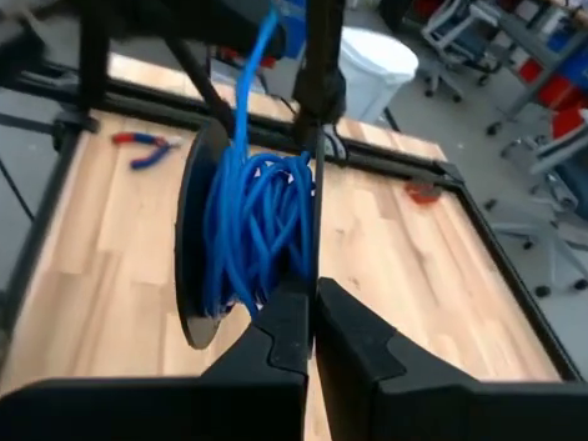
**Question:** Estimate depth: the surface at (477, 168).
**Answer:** I'd say 290.5 cm.

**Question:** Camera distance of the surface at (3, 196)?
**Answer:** The camera is 130.2 cm from the surface at (3, 196).

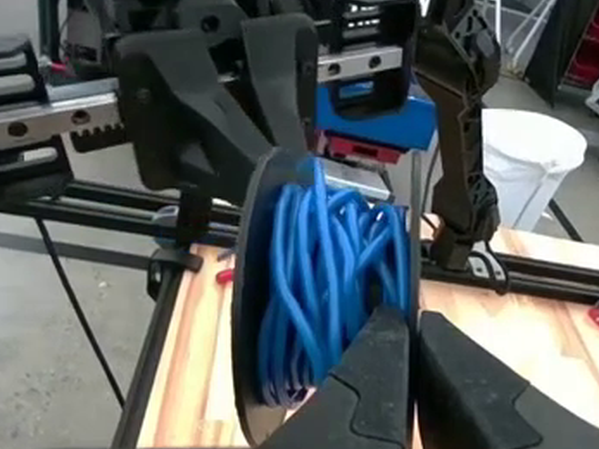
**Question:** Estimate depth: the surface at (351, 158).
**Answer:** I'd say 229.2 cm.

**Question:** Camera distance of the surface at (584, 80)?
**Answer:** The camera is 451.4 cm from the surface at (584, 80).

